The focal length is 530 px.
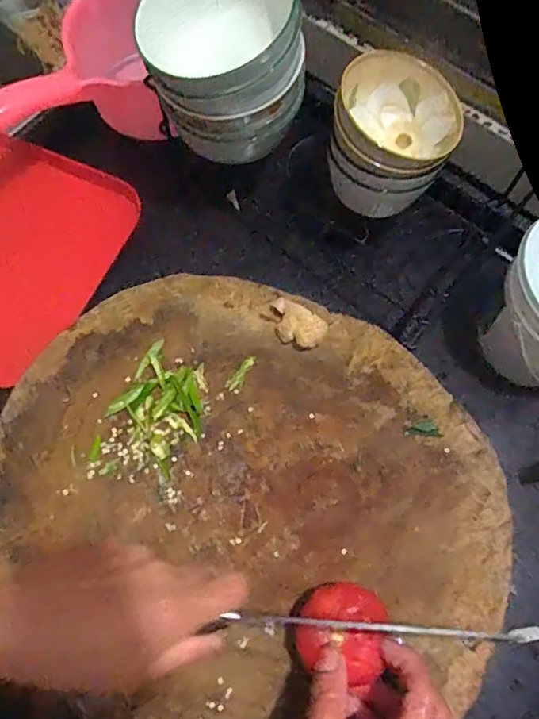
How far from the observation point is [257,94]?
44.0cm

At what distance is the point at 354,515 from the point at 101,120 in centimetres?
51.2

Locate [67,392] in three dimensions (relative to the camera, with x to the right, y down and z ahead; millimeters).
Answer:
(-174, 28, 457)

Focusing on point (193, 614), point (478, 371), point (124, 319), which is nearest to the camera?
point (193, 614)

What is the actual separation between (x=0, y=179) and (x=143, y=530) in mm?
461

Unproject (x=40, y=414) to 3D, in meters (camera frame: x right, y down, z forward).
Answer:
(-0.196, 0.047, 0.452)

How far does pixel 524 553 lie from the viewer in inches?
19.51

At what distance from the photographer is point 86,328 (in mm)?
479

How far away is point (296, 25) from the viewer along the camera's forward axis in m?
0.422

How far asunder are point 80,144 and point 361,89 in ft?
1.132

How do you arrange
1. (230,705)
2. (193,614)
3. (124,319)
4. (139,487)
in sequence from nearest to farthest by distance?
(193,614)
(230,705)
(139,487)
(124,319)

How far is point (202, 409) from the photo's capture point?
45.3 centimetres

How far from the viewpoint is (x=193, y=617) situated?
30.3 cm

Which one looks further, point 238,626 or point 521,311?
point 521,311

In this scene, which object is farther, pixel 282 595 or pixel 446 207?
pixel 446 207

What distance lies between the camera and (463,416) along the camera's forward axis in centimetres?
45.7

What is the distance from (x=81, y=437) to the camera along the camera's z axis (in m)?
0.446

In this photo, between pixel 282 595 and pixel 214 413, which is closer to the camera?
pixel 282 595

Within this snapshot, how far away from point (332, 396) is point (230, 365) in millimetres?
94

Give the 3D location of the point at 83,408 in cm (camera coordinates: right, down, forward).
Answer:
(-15.9, 4.2, 45.2)

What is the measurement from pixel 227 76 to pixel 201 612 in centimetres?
38.2

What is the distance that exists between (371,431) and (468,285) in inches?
7.99

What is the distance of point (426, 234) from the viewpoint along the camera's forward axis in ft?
1.770
